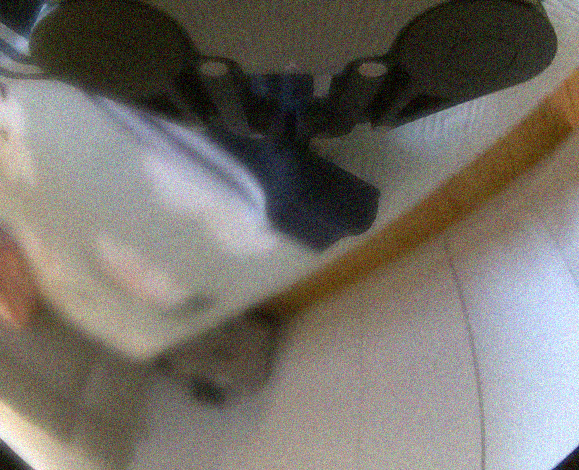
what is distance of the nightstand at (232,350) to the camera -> It's about 1.183 m away.
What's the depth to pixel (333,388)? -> Roughly 0.914 m.
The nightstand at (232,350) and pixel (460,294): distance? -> They're about 1.036 m apart.
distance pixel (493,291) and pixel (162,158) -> Estimated: 0.920 m.
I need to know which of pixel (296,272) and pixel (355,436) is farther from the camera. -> Pixel (355,436) is the farther one.
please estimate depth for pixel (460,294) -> About 0.765 m from the camera.
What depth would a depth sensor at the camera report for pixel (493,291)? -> 0.660 m, roughly.
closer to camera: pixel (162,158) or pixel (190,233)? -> Pixel (162,158) is closer to the camera.
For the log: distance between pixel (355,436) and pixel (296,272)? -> Estimated: 0.827 m.
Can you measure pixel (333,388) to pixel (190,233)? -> 0.966 m or so.
